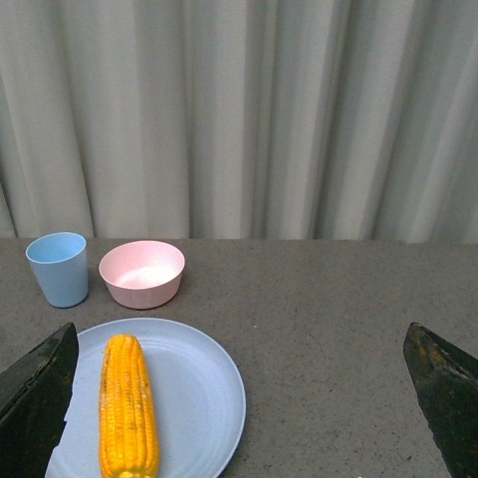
[request] What is the projected distance from the fingertips to the plate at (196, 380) along the approach direction?
Options: 13.5 inches | 8.6 inches
[reply] 8.6 inches
[request] Which way should you move, and how far in each direction, so you point directly at the corn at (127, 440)?
Options: left by 2.7 inches, then down by 9.0 inches | right by 2.7 inches, then up by 9.0 inches | left by 2.7 inches, then up by 9.0 inches | right by 2.7 inches, then down by 9.0 inches
[reply] left by 2.7 inches, then down by 9.0 inches
[request] Is the gripper going to be short of the corn even after moving 9.9 inches in the direction it points?
Options: No | Yes
[reply] No
[request] Give me the side offset to the plate, measured from the fingertips.
[reply] Left by 0.5 inches.
[request] To aim at the plate, must I shift up or down in what my camera sees?
Options: down | up
[reply] down
